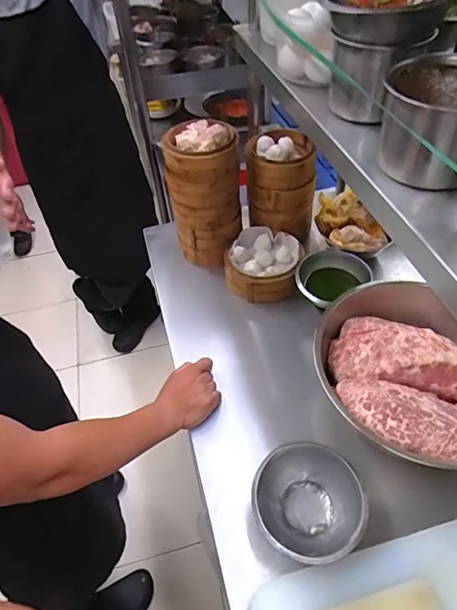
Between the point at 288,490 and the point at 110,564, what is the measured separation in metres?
0.576

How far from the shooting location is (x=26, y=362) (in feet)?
2.175

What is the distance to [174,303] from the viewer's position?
962mm

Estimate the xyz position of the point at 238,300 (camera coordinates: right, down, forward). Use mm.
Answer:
(21, -10, 942)

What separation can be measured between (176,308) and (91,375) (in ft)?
3.614

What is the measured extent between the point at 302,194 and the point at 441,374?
0.455 meters

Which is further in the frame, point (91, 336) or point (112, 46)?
point (112, 46)

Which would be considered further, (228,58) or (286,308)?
(228,58)

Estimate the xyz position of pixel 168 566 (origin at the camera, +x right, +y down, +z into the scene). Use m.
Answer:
(-0.190, 0.822, 1.350)

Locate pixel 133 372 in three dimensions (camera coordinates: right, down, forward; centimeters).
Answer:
(-43.4, 30.5, 195.2)

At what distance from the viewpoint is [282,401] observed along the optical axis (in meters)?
0.845

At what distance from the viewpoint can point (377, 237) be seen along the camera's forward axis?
0.886 meters

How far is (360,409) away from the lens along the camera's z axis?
617 millimetres

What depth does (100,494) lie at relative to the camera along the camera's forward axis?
2.559 ft

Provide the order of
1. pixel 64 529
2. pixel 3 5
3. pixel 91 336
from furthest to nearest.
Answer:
pixel 91 336 > pixel 3 5 > pixel 64 529

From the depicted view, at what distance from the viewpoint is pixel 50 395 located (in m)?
0.740

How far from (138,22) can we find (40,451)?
185.0cm

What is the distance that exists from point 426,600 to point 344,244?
1.998 feet

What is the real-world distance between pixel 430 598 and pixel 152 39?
70.12 inches

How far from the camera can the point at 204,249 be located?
935mm

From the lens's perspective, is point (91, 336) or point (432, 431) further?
point (91, 336)

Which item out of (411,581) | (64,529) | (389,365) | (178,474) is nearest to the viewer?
(411,581)

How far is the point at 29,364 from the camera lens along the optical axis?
67.2cm
